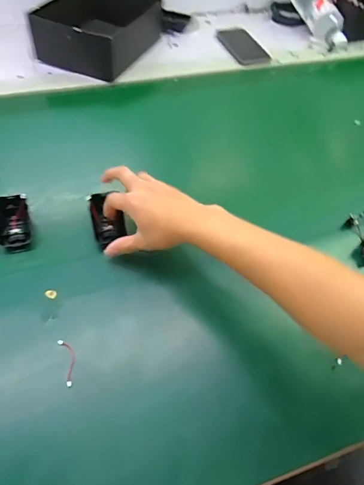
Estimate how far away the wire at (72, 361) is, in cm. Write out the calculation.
Edge pixels: (61, 339), (71, 387)
True size parallel to the image plane ≈ 5.3 cm
Apparent size = sqrt((71 - 61)^2 + (387 - 339)^2) = 49 px
Focal length ≈ 360 px
Distance = focal length * true size / apparent size = 360 * 5.3 / 49 = 38.9 cm
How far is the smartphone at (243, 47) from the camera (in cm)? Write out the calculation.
Edge pixels: (216, 32), (270, 60)
True size parallel to the image plane ≈ 14.3 cm
Apparent size = sqrt((270 - 216)^2 + (60 - 32)^2) = 61 px
Distance = focal length * true size / apparent size = 360 * 14.3 / 61 = 84.4 cm
